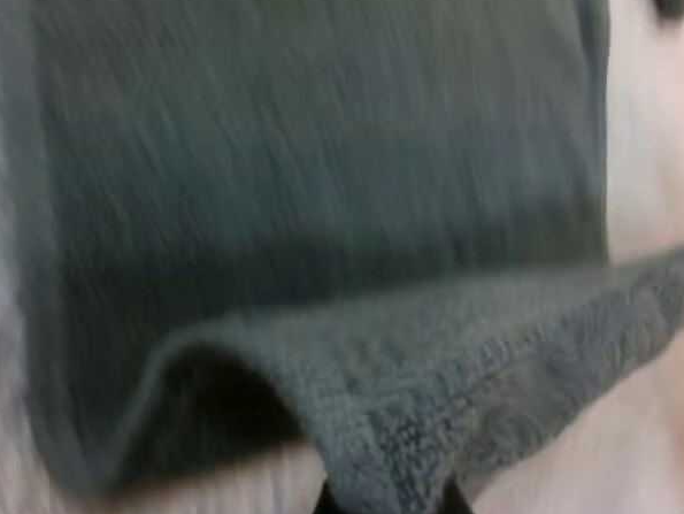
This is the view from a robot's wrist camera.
Which of these is closer to the viewer: the towel at (310, 146) or the spot at (551, 25)?
the towel at (310, 146)
what depth is the spot at (174, 51) at
11.4 cm
I want to know how far the spot at (321, 24) is from the towel at (310, 146).
2.5 cm
